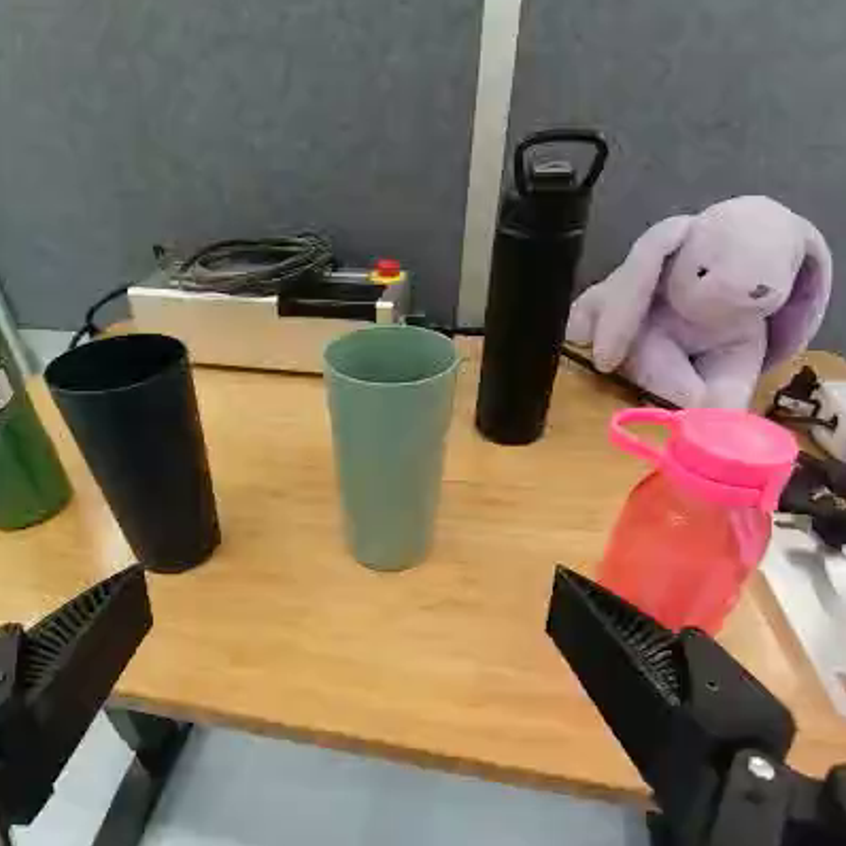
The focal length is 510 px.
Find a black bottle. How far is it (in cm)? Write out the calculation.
Pixel: (540, 220)
Edge pixels: (491, 273), (570, 292)
Size in pixels = sqrt((570 - 491)^2 + (292 - 273)^2) = 81 px
Real size: about 6.5 cm
Distance from the camera = focal length * real size / size in pixels = 510 * 6.5 / 81 = 40.9 cm
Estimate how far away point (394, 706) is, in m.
0.297
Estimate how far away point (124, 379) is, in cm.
35.1
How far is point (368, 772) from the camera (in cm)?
82.5
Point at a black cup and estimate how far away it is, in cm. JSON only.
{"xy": [122, 390], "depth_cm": 28.5}
